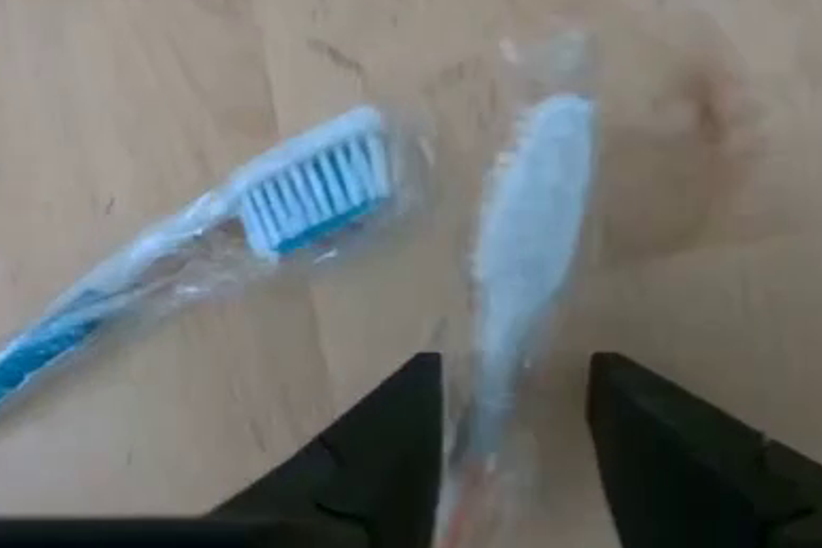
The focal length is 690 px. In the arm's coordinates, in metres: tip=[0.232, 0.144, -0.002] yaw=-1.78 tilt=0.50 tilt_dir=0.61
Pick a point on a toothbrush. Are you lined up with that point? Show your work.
Toothbrush: pixel (313, 185)
Going straight down, the gripper lands at: (527, 369)
Error right in the image ~ -0.037 m
Error up in the image ~ 0.031 m
Image right, in the arm's axes = (cos(yaw), sin(yaw)) = (cos(-1.78), sin(-1.78)) = (-0.208, -0.978)
Image up, in the arm's axes = (-sin(yaw), cos(yaw)) = (0.978, -0.208)
Move = error right * image right + error up * image up = -0.037 * (-0.208, -0.978) + 0.031 * (0.978, -0.208) = (0.038, 0.030) m
Goal = tip + move = (0.232, 0.144) + (0.038, 0.030) = (0.270, 0.174) m
Length of the move = sqrt(0.038**2 + 0.030**2) = 0.048 m
Lined up (within 0.02 m)? 0.048 >= 0.02, so no
